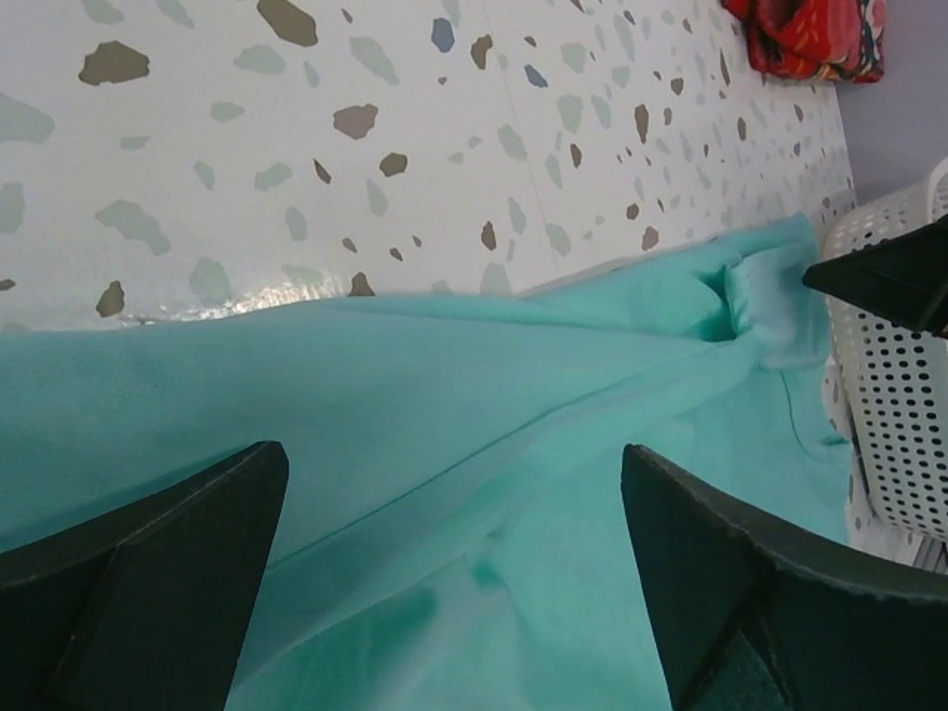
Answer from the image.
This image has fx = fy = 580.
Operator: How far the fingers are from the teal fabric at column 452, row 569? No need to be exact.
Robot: 8 cm
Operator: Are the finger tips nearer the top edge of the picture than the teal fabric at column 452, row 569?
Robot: yes
